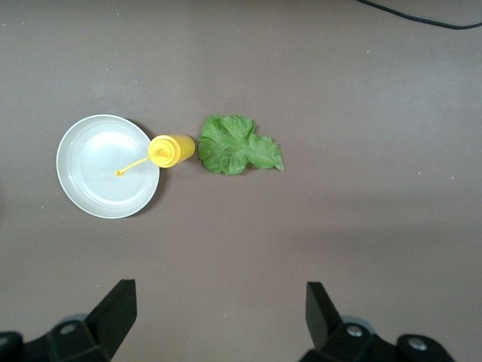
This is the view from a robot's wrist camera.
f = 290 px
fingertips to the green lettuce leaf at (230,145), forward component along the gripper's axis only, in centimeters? 39.8 cm
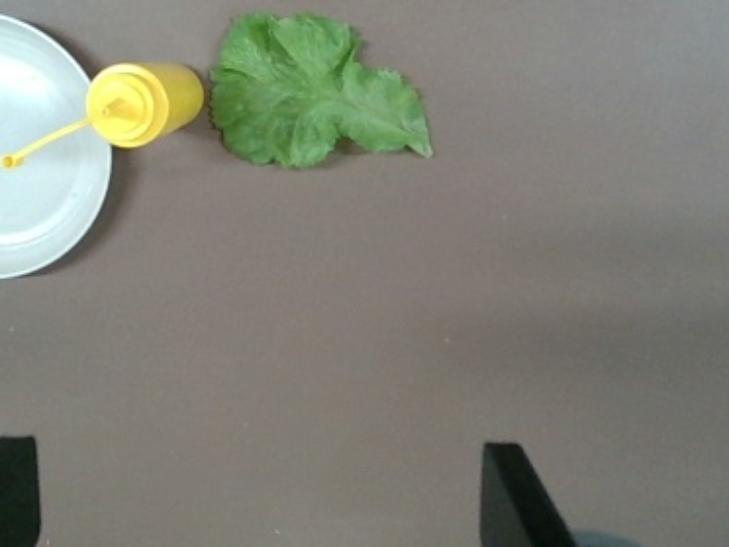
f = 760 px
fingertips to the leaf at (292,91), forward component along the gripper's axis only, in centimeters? 40.4 cm
